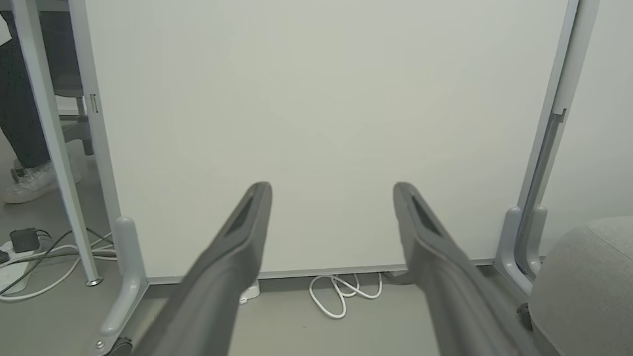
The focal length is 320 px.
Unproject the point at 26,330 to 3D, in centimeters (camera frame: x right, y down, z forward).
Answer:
(-66.2, 35.0, 75.9)

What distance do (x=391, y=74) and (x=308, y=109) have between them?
190 mm

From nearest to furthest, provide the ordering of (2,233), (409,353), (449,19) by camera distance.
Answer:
(449,19), (409,353), (2,233)

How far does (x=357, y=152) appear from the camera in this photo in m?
0.726

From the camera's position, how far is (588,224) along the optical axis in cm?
55.7

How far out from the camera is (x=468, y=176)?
2.528 feet

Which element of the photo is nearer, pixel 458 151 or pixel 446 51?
pixel 446 51

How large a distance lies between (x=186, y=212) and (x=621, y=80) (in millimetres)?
1085

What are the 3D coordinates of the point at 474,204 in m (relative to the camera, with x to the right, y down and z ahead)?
(0.408, 0.068, 0.802)

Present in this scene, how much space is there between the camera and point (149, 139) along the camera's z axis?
686mm

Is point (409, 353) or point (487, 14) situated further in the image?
point (409, 353)

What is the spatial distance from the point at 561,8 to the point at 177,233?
0.998 metres

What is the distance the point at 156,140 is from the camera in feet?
2.257

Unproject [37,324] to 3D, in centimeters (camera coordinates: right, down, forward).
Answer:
(-65.0, 34.2, 77.5)

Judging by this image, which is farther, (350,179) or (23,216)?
(23,216)

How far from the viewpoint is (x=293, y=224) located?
30.90 inches

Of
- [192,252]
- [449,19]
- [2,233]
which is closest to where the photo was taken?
[449,19]

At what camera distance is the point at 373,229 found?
0.808 m

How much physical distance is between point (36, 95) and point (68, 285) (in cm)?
50.2

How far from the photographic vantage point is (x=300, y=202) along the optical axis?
2.507ft

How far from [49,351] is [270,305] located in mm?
472

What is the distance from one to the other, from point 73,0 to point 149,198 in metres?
0.401

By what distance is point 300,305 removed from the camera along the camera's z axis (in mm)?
830
